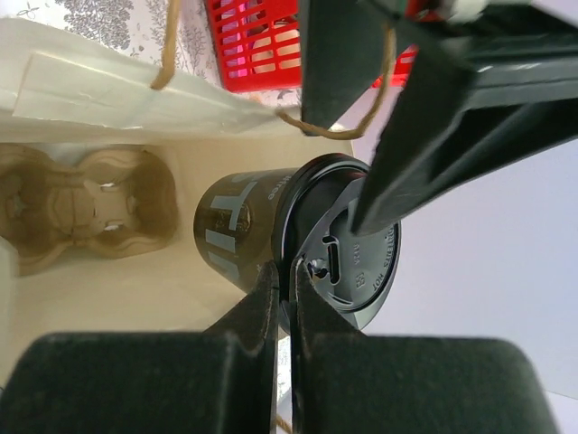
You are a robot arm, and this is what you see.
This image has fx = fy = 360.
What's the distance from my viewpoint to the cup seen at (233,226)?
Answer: around 17.6cm
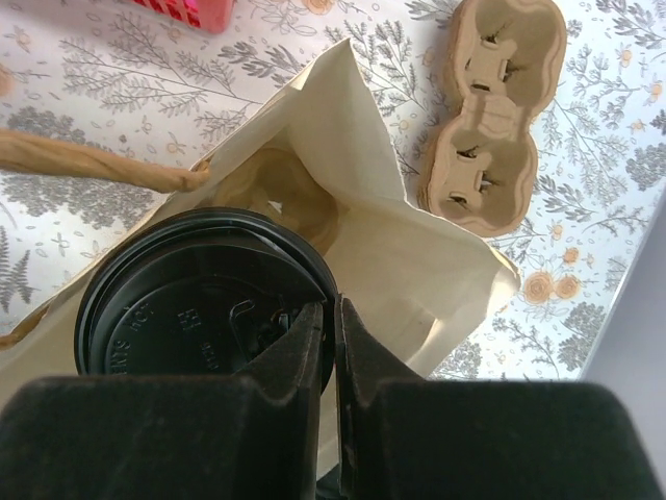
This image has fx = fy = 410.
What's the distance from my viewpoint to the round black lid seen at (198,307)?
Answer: around 13.1cm
